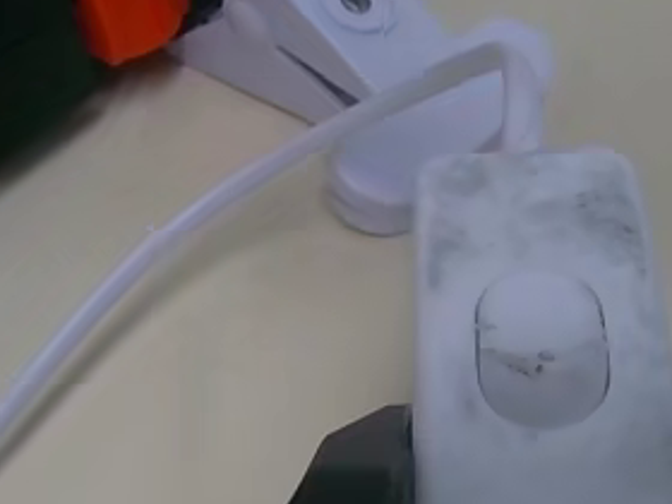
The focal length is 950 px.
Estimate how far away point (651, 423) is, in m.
0.078
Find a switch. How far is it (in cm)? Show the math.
Position in the image: (543, 409)
Edges: (476, 350), (608, 350)
Apparent size = 608 − 476 = 132 px
Physical size ≈ 1.1 cm
Distance = focal length × physical size / apparent size = 950 × 1.1 / 132 = 7.9 cm
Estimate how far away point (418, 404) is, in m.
0.082
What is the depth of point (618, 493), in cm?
7.6
